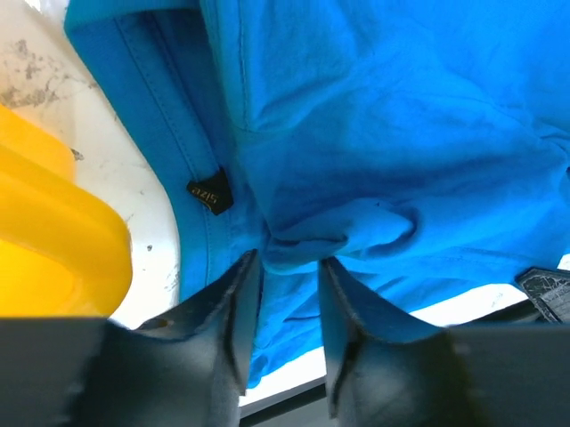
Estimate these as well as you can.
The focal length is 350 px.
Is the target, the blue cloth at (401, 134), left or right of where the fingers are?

Right

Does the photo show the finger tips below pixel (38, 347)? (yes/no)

No

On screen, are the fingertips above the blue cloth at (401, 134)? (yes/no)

No

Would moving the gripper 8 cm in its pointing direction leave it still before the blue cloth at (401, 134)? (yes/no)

No

